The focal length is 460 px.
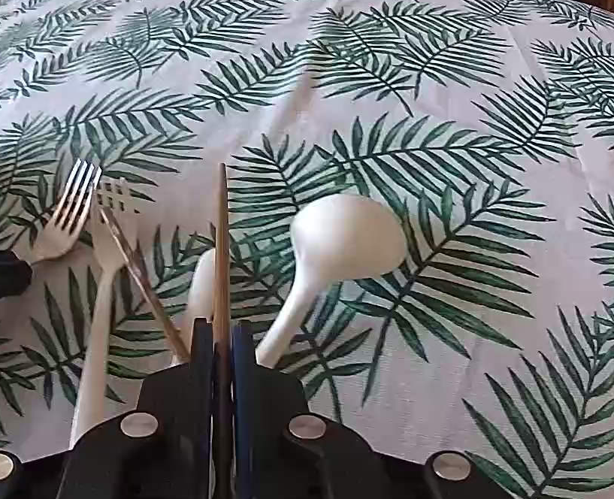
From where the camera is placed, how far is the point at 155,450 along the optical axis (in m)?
0.076

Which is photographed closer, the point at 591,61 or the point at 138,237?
the point at 138,237

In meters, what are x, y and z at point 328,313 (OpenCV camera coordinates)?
(0.010, 0.028, 0.202)

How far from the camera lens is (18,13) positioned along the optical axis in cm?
50.7

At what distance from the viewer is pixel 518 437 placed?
0.162m

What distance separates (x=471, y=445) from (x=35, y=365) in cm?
19.1

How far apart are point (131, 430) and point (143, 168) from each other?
21.5 centimetres

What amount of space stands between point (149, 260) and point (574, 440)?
216 mm

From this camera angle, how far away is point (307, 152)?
27.0 centimetres

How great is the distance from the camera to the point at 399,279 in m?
0.212

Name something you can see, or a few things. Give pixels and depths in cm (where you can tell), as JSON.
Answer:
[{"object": "brown chopstick", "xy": [222, 240]}, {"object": "metal fork", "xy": [68, 214], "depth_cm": 24.1}, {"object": "leaf-print cloth", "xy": [450, 134], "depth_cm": 27.7}]

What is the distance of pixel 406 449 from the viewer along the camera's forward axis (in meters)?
0.163

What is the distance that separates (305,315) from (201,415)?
0.345 ft

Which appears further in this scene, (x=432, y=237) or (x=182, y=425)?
(x=432, y=237)

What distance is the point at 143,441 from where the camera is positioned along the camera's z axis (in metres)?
0.075

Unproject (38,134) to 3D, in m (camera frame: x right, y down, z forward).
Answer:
(-0.200, -0.087, 0.299)

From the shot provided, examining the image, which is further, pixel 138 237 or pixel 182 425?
pixel 138 237

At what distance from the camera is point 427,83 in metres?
0.315
